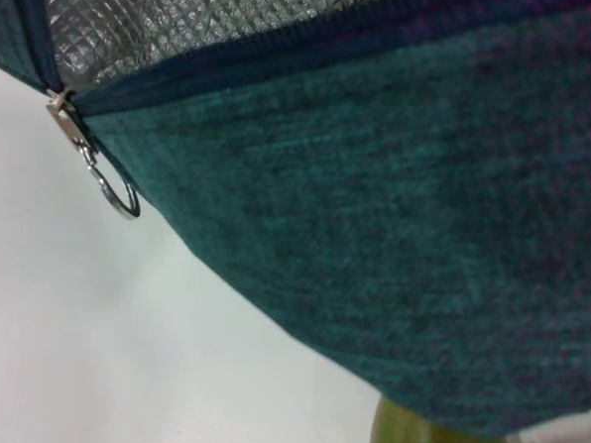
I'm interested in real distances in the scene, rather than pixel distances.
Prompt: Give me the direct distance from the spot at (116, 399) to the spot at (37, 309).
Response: 5.4 cm.

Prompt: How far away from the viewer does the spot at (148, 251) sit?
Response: 25.6 cm.

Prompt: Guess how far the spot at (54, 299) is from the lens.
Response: 26.4 cm.

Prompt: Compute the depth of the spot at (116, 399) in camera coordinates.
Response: 25.4 cm.

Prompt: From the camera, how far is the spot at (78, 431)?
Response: 25.6 cm.

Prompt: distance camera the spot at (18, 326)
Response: 26.6 cm.

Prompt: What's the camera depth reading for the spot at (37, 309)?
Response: 26.5 cm.

